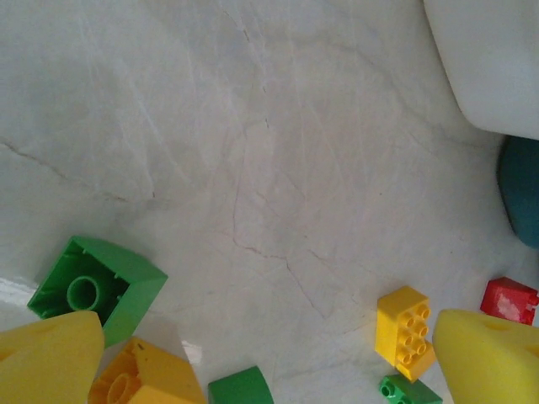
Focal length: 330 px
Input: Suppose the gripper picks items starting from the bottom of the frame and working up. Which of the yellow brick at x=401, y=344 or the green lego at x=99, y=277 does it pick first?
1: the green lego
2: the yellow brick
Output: 2
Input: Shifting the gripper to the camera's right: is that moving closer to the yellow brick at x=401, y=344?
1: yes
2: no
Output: 1
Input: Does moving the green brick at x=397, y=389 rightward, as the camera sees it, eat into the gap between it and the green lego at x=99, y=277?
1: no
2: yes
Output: 1
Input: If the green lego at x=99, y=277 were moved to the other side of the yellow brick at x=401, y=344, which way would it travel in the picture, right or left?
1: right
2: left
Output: 1
